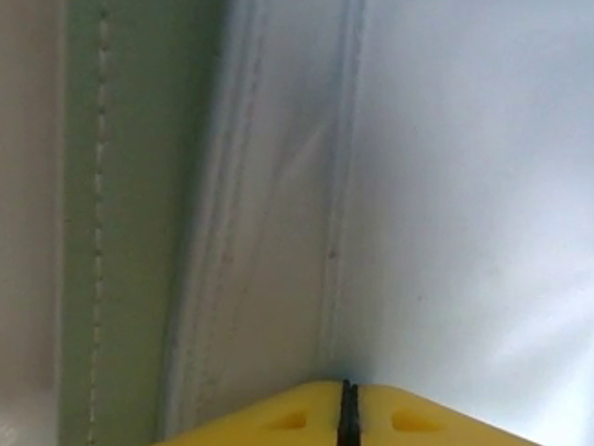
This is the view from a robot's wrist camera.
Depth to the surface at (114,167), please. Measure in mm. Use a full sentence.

The depth at the surface at (114,167) is 75 millimeters.

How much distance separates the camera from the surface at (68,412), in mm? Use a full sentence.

The image puts the surface at (68,412) at a depth of 89 millimeters.

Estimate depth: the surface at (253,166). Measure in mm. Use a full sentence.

The depth of the surface at (253,166) is 78 millimeters.

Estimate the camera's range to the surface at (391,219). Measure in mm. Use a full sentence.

The surface at (391,219) has a depth from the camera of 88 millimeters.

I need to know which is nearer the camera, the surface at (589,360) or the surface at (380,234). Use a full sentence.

Between the surface at (589,360) and the surface at (380,234), the one that comes first in depth is the surface at (380,234).

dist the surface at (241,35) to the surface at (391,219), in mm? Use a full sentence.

The Euclidean distance from the surface at (241,35) to the surface at (391,219) measures 30 millimeters.

